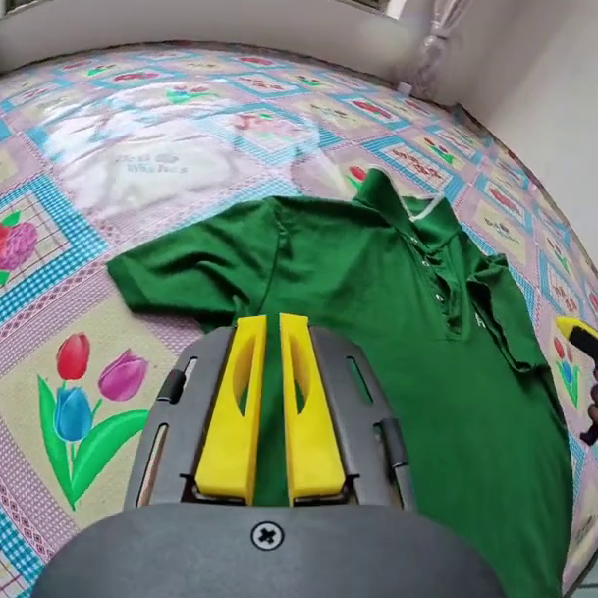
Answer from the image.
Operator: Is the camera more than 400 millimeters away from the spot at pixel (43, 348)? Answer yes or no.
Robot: No.
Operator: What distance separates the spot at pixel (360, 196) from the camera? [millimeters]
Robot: 402 millimeters.
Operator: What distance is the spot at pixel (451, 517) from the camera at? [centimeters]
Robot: 20.4 centimeters.
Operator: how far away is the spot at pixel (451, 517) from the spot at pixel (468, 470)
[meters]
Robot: 0.057 meters.
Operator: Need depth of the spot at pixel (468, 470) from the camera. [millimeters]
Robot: 237 millimeters.
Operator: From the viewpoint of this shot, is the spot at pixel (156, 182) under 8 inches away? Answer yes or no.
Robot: No.
